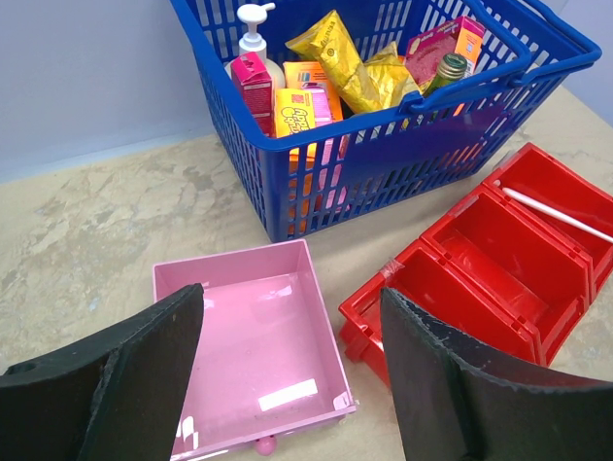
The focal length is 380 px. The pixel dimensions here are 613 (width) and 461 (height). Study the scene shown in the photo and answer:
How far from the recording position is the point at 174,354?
115 mm

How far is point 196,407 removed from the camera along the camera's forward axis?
13.86 inches

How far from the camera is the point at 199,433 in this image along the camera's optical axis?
341mm

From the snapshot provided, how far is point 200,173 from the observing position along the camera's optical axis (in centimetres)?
51.4

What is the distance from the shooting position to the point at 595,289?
0.419m

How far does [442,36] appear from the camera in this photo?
19.42 inches

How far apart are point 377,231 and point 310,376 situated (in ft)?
0.663

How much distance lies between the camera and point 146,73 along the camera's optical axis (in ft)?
1.580

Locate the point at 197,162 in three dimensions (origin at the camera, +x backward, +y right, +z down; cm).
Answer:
(-52.4, -15.0, -9.3)

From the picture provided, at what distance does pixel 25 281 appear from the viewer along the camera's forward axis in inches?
16.08

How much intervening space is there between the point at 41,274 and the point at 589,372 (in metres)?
0.614

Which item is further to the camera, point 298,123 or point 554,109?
point 554,109

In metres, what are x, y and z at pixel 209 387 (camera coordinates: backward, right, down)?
(-0.363, -0.093, 0.151)

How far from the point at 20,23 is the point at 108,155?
168mm

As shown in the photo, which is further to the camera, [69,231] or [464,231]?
[464,231]

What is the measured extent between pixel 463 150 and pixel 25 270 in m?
0.525

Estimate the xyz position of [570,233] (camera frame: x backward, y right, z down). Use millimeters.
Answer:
(-495, 352, 4)

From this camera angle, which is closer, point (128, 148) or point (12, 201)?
point (12, 201)

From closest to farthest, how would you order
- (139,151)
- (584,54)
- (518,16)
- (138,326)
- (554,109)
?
(138,326)
(584,54)
(518,16)
(139,151)
(554,109)

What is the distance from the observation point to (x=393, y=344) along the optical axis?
0.124 m

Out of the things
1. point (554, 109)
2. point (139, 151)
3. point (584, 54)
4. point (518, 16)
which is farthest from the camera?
point (554, 109)
